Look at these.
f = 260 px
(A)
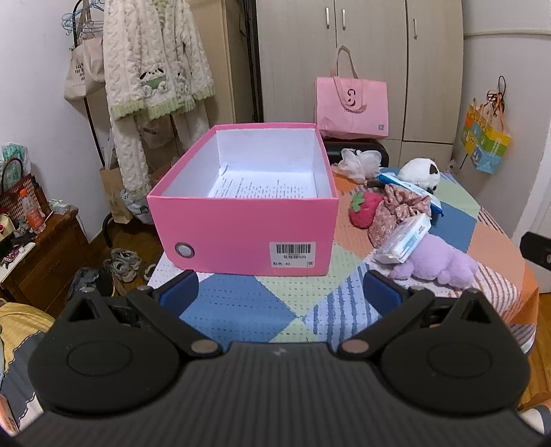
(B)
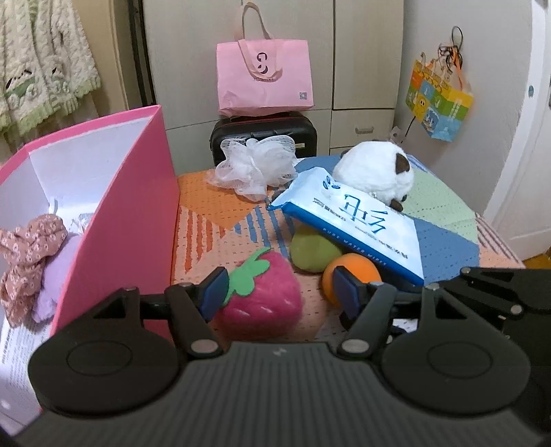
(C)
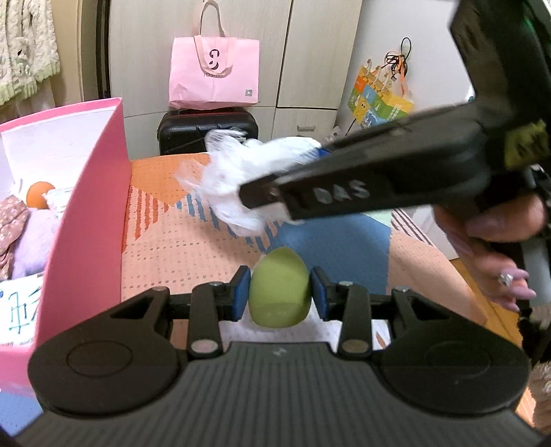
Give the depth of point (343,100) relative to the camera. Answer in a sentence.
The distance from the camera to point (343,100) is 1174 mm.
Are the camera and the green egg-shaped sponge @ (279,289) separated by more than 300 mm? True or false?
False
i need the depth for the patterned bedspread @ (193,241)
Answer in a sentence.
Measured from the camera, the patterned bedspread @ (193,241) is 242 mm away.
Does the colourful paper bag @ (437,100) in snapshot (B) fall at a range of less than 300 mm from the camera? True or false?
False
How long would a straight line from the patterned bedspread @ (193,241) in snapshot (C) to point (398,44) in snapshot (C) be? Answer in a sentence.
The distance of the patterned bedspread @ (193,241) in snapshot (C) from point (398,44) in snapshot (C) is about 1030 mm.
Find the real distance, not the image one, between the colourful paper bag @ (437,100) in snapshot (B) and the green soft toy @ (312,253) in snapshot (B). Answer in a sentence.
As the crow flies, the colourful paper bag @ (437,100) in snapshot (B) to the green soft toy @ (312,253) in snapshot (B) is 797 mm.
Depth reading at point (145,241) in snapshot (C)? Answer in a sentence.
The camera is separated from point (145,241) in snapshot (C) by 230 mm.
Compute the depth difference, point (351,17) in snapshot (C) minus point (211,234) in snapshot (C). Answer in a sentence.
Along the optical axis, point (351,17) in snapshot (C) is offset behind point (211,234) in snapshot (C) by 634 mm.
